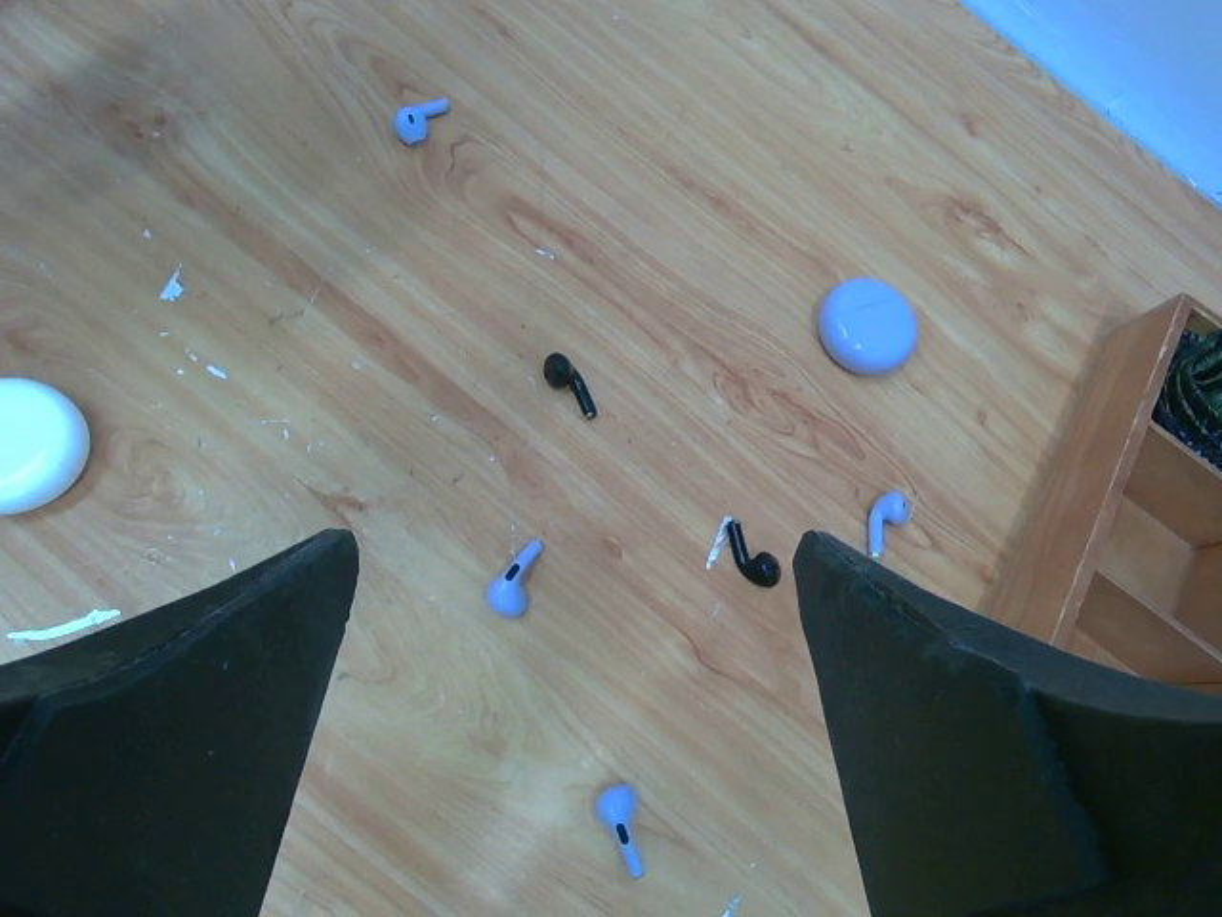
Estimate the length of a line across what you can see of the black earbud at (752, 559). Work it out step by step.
Physical size ≈ 3.0 cm
Edge pixels: (725, 532), (775, 582)
Size in the image = √((775 - 725)² + (582 - 532)²) = 71 px
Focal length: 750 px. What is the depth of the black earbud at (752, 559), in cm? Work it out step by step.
Depth = focal length · physical size / size in the image = 750 · 3.0 / 71 = 31.7 cm
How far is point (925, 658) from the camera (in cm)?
9.2
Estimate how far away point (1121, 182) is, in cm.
46.9
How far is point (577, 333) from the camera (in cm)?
34.2
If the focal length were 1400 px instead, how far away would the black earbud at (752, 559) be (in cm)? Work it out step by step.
Depth = focal length · physical size / size in the image = 1400 · 3.0 / 71 = 59.2 cm
